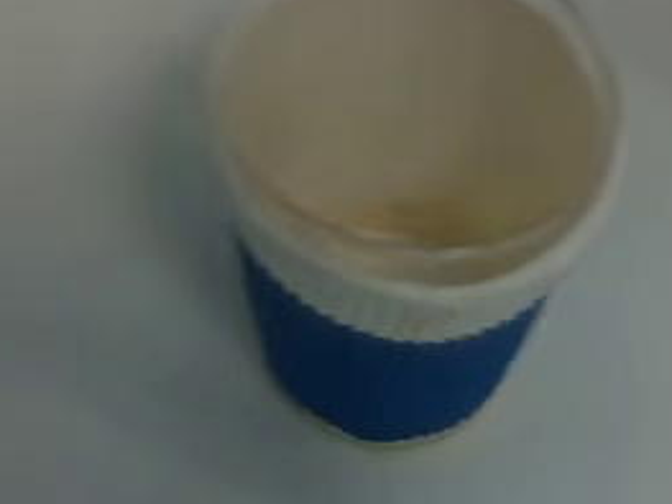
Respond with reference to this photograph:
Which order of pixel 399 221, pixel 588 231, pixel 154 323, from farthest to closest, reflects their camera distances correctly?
pixel 154 323 → pixel 399 221 → pixel 588 231

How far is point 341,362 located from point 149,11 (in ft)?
0.491

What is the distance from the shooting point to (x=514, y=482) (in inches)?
13.32

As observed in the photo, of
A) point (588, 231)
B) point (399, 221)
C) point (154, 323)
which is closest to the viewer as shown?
point (588, 231)

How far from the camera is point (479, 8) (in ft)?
0.967

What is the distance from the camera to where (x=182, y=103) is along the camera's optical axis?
1.285 ft

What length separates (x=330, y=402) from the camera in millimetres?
320

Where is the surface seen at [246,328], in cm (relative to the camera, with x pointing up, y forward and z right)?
(-1.8, 35.5, -2.1)

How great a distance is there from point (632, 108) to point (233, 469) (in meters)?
0.147

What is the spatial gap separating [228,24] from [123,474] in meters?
0.106

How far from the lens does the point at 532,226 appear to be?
0.912 feet

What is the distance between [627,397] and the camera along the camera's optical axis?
0.353 metres

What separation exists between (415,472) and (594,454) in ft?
0.135

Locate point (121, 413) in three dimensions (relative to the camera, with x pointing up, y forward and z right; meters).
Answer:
(-0.036, 0.341, -0.048)

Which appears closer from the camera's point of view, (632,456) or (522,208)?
(522,208)

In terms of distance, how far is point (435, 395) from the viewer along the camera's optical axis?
311 millimetres

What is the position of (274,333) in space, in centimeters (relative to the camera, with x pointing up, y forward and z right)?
(-1.6, 30.8, -1.2)

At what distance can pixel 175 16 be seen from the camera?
40.8 centimetres

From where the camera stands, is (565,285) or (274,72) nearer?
(274,72)

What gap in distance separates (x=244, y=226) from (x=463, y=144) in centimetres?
4.9

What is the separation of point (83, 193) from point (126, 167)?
0.013 meters

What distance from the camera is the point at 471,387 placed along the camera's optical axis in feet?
1.042

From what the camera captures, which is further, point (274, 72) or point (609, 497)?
point (609, 497)
